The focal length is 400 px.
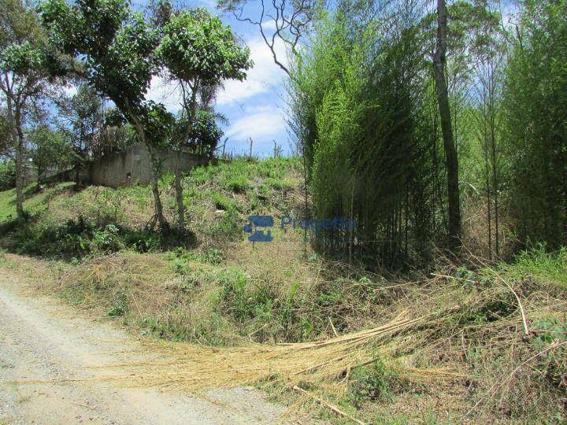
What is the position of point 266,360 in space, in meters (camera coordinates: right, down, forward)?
(-0.18, 1.55, 4.14)

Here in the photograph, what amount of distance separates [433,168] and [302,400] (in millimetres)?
4529

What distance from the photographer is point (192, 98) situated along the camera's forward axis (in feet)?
31.2

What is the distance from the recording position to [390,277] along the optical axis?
5750 mm

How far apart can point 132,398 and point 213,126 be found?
1300 centimetres

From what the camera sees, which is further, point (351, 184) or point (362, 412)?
point (351, 184)

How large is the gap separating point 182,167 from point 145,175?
4.21 feet

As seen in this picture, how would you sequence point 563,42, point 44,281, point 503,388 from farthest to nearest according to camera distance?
1. point 44,281
2. point 563,42
3. point 503,388

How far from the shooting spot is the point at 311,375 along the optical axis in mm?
3727

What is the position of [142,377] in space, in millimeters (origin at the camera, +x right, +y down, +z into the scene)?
(-1319, 1540, 3707)

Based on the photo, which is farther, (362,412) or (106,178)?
(106,178)

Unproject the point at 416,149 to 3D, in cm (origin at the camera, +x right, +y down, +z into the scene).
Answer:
(210, -100, 625)

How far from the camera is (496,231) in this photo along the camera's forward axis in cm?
580

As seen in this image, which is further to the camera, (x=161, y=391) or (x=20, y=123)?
(x=20, y=123)

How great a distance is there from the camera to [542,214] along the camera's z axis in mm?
5410

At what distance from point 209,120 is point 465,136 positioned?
10.8m

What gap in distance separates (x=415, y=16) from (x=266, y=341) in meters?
5.36

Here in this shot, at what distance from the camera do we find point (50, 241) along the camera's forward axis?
9039 millimetres

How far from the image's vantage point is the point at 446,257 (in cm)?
582

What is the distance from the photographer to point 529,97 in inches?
210

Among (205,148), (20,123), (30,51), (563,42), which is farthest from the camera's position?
(205,148)

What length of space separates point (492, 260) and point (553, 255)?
72cm

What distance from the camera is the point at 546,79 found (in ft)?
17.2
